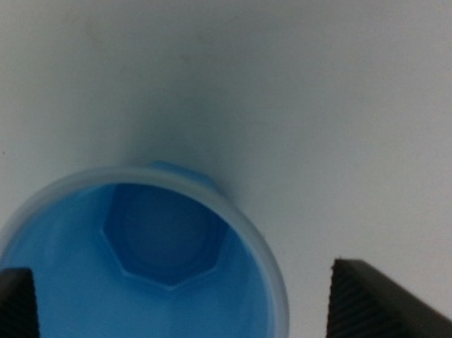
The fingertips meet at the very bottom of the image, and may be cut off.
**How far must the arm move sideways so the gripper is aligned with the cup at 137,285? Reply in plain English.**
0.6 in to the left.

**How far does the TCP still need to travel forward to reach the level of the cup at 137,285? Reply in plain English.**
Approx. 2.6 in.

